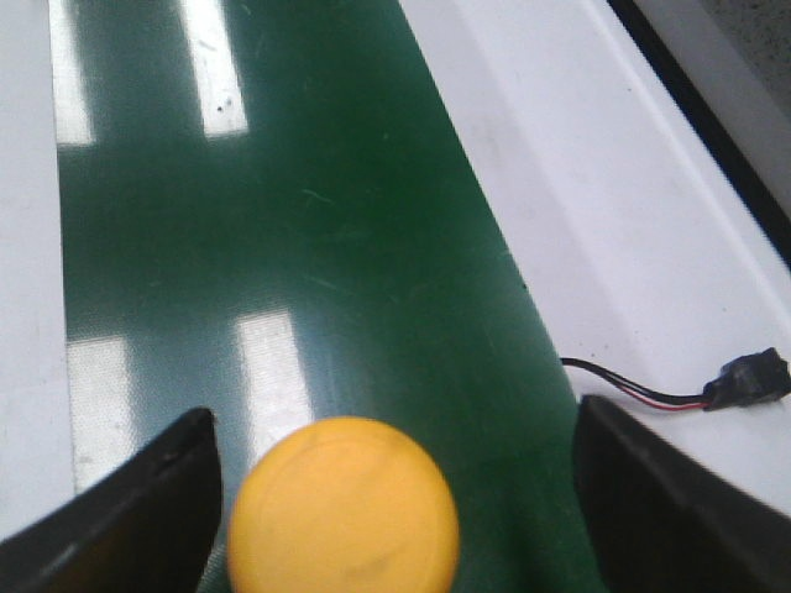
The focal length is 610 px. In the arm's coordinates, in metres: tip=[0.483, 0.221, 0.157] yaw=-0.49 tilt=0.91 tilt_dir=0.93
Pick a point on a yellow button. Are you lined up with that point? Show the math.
Yellow button: pixel (344, 509)
Spot straight below the gripper: (407, 449)
Offset right in the picture ~ -0.012 m
Offset up in the picture ~ -0.011 m
Picture right, in the arm's axes = (cos(yaw), sin(yaw)) = (cos(-0.49), sin(-0.49)) = (0.882, -0.471)
Picture up, in the arm's axes = (-sin(yaw), cos(yaw)) = (0.471, 0.882)
Move = offset right * picture right + offset up * picture up = -0.012 * (0.882, -0.471) + (-0.011) * (0.471, 0.882) = (-0.016, -0.004) m
Target = tip + move = (0.483, 0.221) + (-0.016, -0.004) = (0.467, 0.217) m
Distance to move = sqrt((-0.016)**2 + (-0.004)**2) = 0.016 m
Lined up (within 0.02 m)? 0.016 < 0.02, so yes
